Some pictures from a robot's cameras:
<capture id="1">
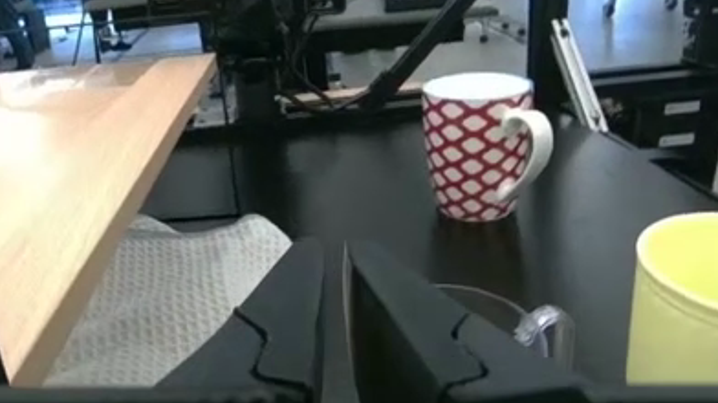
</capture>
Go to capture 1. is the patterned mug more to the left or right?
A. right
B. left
A. right

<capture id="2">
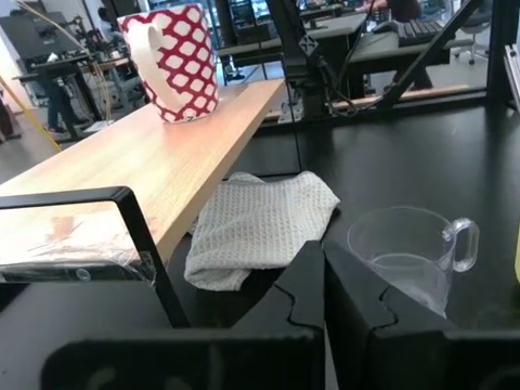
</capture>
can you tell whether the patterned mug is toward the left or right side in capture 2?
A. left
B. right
A. left

